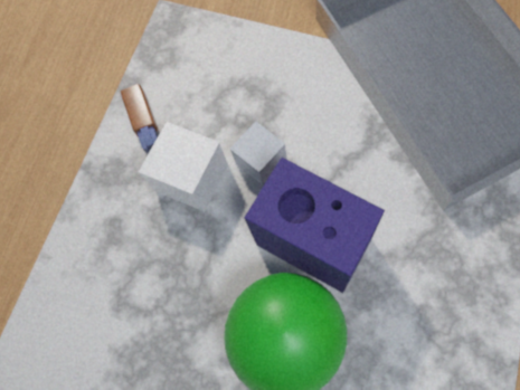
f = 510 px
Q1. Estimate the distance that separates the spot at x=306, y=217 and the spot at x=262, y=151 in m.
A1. About 0.068 m

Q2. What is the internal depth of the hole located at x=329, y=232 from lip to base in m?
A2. About 0.005 m

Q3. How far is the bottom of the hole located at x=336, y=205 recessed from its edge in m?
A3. About 0.010 m

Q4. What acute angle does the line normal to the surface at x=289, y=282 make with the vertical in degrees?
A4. About 52 deg

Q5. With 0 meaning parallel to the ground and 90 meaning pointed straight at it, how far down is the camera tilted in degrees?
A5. About 70 deg

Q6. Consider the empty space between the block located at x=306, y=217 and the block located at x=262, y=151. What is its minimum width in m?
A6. About 0.017 m

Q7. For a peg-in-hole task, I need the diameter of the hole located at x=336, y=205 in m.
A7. About 0.006 m

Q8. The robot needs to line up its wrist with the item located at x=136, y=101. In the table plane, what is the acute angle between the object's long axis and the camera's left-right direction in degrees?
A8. About 69 deg

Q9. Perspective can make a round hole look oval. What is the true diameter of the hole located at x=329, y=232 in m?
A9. About 0.007 m

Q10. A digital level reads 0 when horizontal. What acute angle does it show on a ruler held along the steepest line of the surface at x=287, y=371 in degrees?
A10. About 36 deg

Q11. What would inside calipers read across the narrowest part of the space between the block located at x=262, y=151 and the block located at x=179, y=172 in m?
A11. About 0.005 m

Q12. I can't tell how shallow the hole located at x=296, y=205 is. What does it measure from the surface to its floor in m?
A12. About 0.012 m

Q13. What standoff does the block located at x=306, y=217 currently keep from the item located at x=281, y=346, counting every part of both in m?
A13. About 0.007 m

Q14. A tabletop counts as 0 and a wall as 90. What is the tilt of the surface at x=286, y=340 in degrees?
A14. About 9 deg

